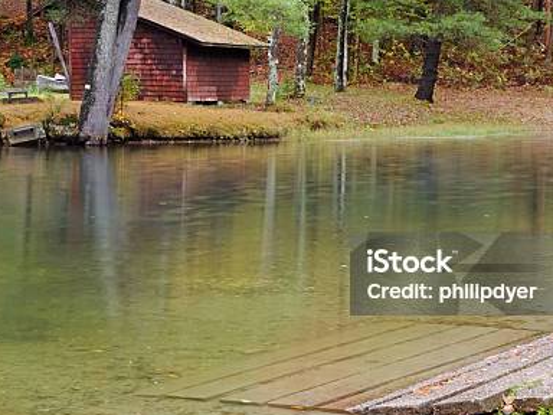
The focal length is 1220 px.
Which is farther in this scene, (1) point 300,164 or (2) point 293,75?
(2) point 293,75

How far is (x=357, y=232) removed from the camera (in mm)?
17146

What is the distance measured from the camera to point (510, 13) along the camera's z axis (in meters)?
46.3

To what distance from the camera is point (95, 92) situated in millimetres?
32191

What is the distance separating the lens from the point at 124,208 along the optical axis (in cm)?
1973

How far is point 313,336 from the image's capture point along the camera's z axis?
10.5 meters

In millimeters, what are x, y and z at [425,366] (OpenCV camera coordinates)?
(1123, 1198, 9235)

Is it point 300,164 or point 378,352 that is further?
point 300,164

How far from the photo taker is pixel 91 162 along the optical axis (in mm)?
28087

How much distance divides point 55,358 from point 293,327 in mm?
2241

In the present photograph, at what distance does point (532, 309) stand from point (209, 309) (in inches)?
122

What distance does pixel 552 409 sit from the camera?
7378mm

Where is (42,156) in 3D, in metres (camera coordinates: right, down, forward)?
(-5.68, -1.24, 29.59)

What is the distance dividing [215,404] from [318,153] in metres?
23.3

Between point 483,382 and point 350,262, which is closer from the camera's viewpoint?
point 483,382

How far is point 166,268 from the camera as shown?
46.4 feet

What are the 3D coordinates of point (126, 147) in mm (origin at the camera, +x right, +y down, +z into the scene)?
(-3992, -1585, 32326)

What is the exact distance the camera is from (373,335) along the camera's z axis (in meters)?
10.4

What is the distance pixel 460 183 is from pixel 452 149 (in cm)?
955

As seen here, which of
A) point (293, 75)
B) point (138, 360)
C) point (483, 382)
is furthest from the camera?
point (293, 75)

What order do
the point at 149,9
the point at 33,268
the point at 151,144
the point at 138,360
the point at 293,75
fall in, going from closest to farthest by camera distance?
1. the point at 138,360
2. the point at 33,268
3. the point at 151,144
4. the point at 149,9
5. the point at 293,75

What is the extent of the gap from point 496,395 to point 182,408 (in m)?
2.06

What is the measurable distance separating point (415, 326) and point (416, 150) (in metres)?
22.0
